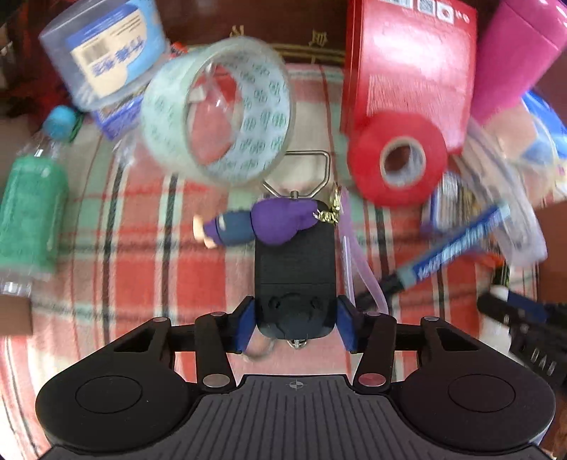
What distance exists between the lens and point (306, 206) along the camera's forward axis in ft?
0.451

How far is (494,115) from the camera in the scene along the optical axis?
181 millimetres

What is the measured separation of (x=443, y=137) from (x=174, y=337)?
0.219 meters

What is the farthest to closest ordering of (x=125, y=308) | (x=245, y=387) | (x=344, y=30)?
(x=344, y=30) → (x=125, y=308) → (x=245, y=387)

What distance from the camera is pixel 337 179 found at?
19.7 cm

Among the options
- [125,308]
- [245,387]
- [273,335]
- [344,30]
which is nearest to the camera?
[245,387]

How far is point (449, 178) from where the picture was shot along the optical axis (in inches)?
7.35

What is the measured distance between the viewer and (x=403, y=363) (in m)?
0.172

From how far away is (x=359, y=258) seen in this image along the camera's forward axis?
0.594ft

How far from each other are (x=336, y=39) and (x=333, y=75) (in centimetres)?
3.9

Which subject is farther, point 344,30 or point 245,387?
point 344,30

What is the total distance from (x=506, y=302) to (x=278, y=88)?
232mm

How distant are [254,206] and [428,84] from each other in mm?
154

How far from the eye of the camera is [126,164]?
0.580ft

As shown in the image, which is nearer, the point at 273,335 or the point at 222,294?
the point at 273,335

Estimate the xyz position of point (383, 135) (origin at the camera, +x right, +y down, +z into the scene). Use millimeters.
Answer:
(59, -68, 155)

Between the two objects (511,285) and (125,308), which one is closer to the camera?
(125,308)

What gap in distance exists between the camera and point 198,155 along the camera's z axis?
185 millimetres

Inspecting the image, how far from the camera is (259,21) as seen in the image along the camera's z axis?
175 mm

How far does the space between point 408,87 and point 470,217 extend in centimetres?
11.5

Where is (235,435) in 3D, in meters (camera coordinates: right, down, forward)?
(-0.012, 0.041, 0.043)

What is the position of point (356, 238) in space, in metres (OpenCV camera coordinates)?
(0.045, -0.001, 0.188)

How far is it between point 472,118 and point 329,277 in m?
0.214
